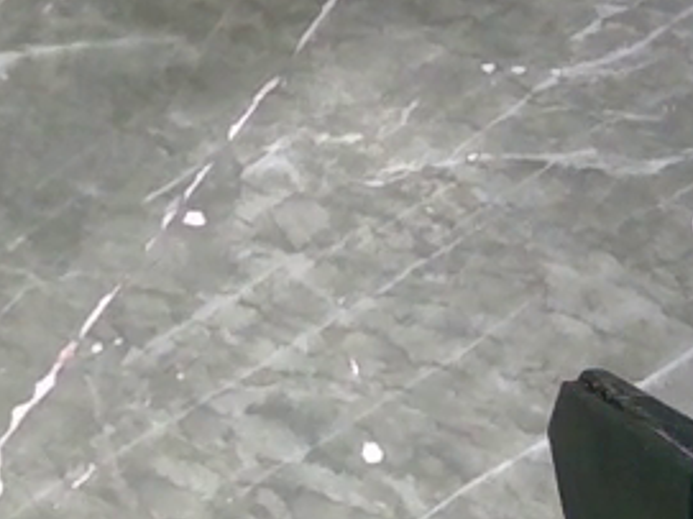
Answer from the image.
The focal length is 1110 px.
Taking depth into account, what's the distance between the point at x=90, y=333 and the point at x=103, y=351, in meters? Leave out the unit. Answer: 0.009
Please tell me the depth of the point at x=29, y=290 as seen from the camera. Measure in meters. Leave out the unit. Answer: 0.423
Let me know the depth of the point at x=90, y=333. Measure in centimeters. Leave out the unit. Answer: 41.1
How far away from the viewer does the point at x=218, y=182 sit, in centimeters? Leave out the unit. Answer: 41.9
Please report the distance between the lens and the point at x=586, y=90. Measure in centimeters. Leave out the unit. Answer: 39.6
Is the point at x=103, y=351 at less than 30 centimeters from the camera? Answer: no
